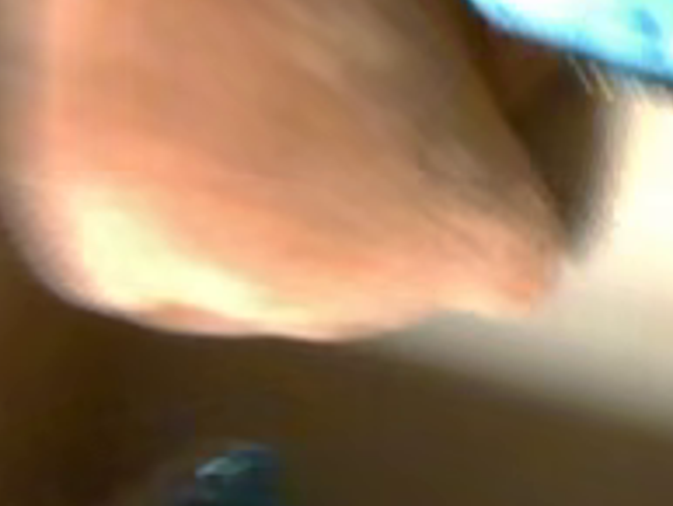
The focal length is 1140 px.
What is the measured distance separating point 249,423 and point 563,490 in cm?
7.2

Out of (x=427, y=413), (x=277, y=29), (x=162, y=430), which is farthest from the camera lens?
(x=162, y=430)

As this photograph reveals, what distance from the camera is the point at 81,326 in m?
0.254

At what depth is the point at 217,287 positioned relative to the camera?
184 millimetres

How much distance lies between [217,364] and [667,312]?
10.2cm

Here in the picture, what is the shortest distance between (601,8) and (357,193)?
4.6cm

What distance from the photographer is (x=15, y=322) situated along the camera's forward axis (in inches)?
9.22

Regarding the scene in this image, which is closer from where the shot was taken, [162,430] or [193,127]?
[193,127]

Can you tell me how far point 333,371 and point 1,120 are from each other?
0.296 ft

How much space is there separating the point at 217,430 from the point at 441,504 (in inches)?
2.10

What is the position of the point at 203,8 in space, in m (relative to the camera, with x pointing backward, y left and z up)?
(-0.171, 0.019, 0.036)

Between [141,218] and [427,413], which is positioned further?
[427,413]

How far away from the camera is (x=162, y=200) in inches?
7.06

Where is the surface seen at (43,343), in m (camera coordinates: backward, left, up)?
(-0.244, 0.054, -0.017)

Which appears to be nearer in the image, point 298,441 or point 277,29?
point 277,29

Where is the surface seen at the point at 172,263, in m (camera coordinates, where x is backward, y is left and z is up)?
(-0.183, 0.023, -0.001)

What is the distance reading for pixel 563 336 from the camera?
0.243 m

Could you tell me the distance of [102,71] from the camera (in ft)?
0.582

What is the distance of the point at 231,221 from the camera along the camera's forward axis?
178mm

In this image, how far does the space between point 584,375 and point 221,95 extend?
0.360 feet

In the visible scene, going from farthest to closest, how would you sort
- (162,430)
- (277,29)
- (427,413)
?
(162,430)
(427,413)
(277,29)

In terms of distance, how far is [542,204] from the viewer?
0.200 m

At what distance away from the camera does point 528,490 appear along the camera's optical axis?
249 mm
